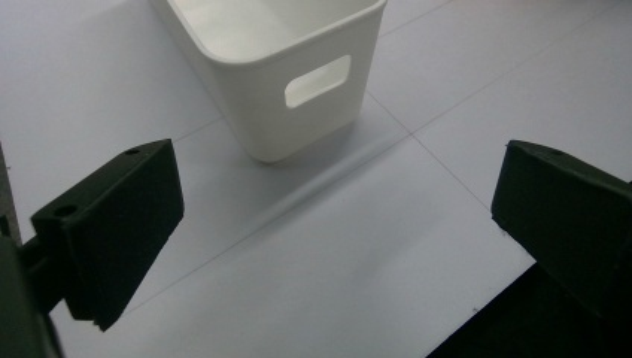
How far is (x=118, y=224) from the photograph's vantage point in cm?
6.7

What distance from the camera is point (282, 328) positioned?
16.9 cm

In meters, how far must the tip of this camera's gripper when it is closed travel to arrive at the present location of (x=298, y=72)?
0.07

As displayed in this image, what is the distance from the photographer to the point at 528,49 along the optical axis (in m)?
0.27

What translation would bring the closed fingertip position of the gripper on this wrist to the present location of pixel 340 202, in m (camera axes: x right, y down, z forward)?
(0.011, 0.019, 0.096)

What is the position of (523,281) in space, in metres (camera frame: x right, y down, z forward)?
(0.115, 0.056, 0.177)

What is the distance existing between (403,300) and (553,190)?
0.405 ft

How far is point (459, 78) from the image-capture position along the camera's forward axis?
0.829 feet

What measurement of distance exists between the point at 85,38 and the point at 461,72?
32.6cm

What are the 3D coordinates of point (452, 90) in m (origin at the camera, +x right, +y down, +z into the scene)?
(0.104, -0.068, 0.247)

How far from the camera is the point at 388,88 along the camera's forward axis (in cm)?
24.9

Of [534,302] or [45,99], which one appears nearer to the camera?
[534,302]

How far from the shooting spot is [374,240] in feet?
0.63

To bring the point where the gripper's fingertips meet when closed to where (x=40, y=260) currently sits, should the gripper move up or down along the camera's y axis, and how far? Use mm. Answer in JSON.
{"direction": "down", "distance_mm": 19}

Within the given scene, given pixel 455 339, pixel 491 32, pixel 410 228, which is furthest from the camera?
pixel 491 32

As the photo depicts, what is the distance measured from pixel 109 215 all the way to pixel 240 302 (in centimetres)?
12.7

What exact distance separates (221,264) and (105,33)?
250 millimetres

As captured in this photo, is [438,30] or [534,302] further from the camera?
[438,30]

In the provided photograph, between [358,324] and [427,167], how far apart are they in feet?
0.35

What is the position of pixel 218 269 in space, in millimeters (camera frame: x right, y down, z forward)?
(-56, 52, 185)

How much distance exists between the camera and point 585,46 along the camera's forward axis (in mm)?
265

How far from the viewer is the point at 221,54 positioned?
272 mm

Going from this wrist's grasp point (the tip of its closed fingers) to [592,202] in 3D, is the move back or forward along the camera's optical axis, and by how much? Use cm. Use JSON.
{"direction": "back", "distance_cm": 4.7}

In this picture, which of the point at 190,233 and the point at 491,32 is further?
the point at 491,32

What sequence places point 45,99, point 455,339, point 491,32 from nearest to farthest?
1. point 455,339
2. point 45,99
3. point 491,32

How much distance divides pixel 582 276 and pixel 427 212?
0.14 metres

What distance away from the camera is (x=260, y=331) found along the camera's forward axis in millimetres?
169
